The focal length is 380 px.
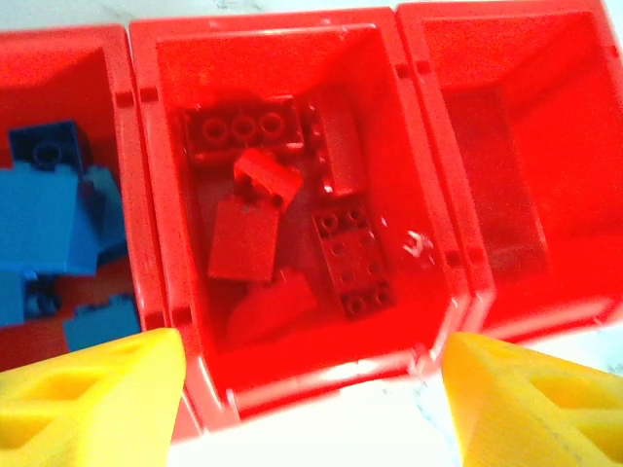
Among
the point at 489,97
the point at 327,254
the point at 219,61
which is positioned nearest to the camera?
the point at 219,61

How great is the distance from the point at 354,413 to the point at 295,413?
3.5cm

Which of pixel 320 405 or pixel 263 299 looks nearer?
pixel 263 299

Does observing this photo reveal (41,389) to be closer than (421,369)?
Yes

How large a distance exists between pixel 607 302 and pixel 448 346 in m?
0.18

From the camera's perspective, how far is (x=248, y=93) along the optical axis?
21.0 centimetres

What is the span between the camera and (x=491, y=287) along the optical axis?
0.16m

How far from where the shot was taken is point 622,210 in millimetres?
202

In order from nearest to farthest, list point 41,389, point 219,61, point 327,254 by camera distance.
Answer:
point 41,389 < point 219,61 < point 327,254

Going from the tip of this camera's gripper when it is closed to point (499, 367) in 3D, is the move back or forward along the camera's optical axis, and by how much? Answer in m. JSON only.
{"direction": "back", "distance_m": 0.024}

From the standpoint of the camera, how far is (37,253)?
0.481 feet

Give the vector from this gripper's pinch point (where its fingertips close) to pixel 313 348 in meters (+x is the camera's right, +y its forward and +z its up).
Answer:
(0.001, 0.097, -0.029)

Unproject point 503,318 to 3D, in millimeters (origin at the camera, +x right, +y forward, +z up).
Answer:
(100, 196, -45)

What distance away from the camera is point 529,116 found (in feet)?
0.82

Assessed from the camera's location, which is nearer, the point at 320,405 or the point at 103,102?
the point at 103,102

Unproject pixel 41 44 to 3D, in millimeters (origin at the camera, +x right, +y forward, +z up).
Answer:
(-107, 151, 75)

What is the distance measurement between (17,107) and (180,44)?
3.45 inches

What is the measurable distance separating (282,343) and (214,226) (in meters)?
0.07

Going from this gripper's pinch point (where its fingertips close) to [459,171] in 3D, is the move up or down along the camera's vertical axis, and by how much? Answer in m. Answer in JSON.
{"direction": "up", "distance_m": 0.056}

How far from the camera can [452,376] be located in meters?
0.09

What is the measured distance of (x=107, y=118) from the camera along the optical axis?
20.4 cm

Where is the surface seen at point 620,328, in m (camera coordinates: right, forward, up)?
(0.212, 0.258, -0.066)

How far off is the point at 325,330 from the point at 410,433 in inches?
3.31

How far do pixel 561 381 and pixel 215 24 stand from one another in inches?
6.83

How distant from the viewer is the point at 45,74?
0.16 metres

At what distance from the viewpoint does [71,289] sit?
204 mm

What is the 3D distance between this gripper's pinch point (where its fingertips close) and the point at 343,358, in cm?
9.2
